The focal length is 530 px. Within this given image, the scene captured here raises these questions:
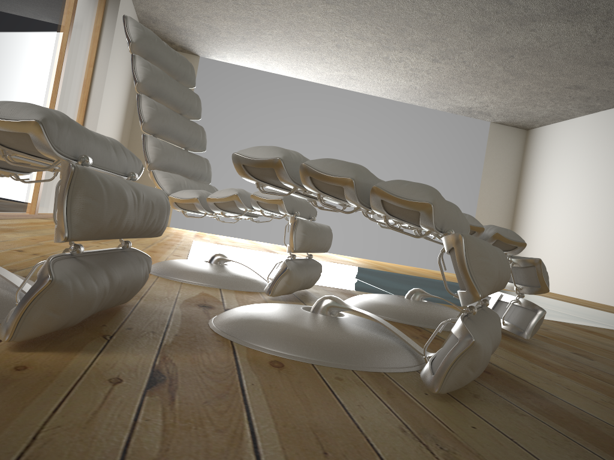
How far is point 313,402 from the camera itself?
0.81 metres

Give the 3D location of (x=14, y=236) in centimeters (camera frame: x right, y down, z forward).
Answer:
(-140, 11, 255)

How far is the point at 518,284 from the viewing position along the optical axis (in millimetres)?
1975

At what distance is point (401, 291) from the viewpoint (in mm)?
3167

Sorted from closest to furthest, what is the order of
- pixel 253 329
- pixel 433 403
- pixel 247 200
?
1. pixel 433 403
2. pixel 253 329
3. pixel 247 200

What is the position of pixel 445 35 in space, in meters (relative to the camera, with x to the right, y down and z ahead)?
(1.40, -1.81, 5.37)

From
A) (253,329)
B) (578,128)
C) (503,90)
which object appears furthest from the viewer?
(578,128)

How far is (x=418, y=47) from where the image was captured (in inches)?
228

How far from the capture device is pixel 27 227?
10.6 feet

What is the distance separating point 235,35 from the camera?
642 cm

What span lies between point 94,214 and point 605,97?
695cm

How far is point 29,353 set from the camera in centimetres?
81

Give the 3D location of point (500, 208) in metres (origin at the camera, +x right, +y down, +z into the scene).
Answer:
(3.07, -0.09, 8.41)

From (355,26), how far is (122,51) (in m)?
2.55

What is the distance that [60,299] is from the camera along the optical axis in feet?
2.74

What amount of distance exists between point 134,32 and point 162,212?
44.9 inches

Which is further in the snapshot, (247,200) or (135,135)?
(135,135)

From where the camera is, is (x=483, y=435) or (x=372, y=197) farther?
(x=372, y=197)

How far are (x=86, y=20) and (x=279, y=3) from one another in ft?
5.95

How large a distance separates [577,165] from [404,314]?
637 centimetres

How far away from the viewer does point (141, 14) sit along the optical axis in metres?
6.25

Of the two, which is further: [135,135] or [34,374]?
[135,135]

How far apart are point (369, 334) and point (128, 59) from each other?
593 centimetres
